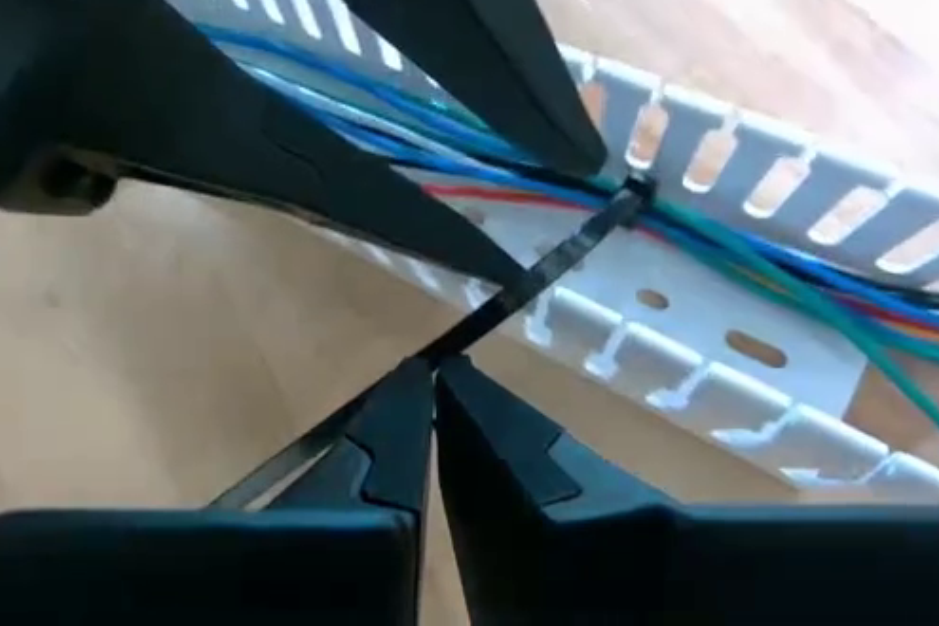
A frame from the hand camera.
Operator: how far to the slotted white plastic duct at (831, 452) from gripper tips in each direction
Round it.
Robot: 6 cm right, then 1 cm down, then 1 cm back
